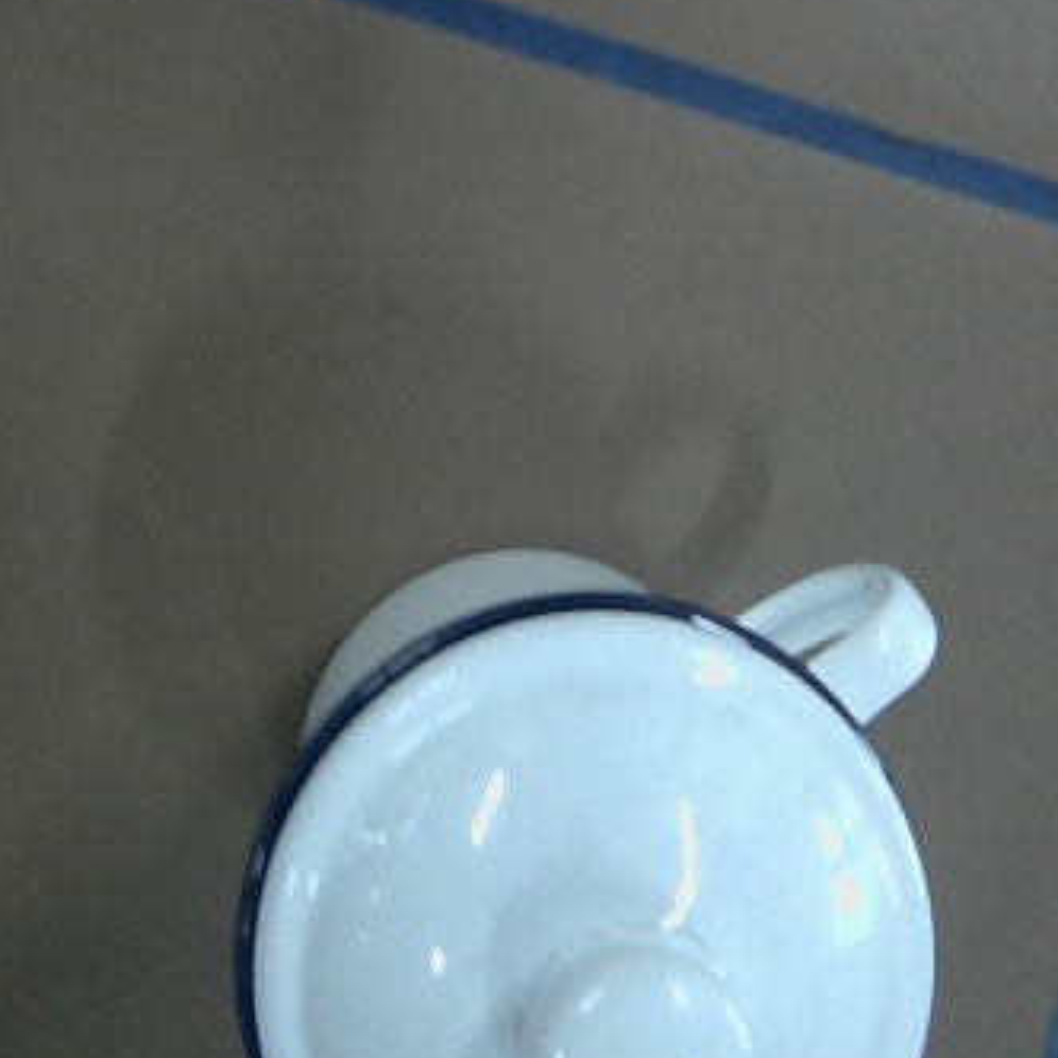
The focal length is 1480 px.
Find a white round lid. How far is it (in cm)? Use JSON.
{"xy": [594, 836], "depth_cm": 22.0}
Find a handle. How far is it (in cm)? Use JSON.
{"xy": [855, 619], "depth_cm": 27.4}
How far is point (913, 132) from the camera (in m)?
0.34
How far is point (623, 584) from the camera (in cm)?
32.5
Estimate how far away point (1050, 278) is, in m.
0.34
